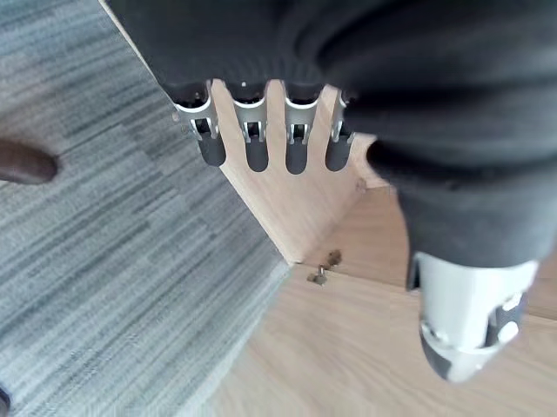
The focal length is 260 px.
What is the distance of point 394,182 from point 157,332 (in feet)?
2.16

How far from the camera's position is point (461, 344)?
60mm

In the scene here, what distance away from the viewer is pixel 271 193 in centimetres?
67.0

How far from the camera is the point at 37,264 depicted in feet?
1.54

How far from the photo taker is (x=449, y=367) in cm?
6.7

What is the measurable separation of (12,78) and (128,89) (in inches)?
7.15

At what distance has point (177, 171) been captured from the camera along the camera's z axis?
0.60 m

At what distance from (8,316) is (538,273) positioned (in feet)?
2.74

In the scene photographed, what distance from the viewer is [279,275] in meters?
0.76

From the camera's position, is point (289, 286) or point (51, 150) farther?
point (289, 286)

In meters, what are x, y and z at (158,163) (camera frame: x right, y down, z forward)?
(-0.283, -0.115, 0.584)

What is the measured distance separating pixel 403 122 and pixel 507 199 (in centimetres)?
2.0

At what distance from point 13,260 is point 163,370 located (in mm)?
356

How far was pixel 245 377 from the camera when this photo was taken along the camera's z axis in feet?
1.82

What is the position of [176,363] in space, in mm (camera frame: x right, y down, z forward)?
(-250, 335, 597)

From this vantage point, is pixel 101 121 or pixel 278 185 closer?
pixel 101 121

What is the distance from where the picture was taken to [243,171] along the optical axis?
0.64 meters

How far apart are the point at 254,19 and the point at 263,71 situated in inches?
0.61

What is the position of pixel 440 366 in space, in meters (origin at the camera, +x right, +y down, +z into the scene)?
(0.040, 0.039, 0.069)

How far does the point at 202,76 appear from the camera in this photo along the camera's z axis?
0.231 feet

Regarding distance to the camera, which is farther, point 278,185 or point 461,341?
point 278,185

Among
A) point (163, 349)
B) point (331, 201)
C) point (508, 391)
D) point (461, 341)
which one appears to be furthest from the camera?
point (331, 201)

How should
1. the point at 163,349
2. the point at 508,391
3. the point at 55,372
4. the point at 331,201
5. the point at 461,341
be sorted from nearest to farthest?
the point at 461,341 < the point at 508,391 < the point at 55,372 < the point at 163,349 < the point at 331,201
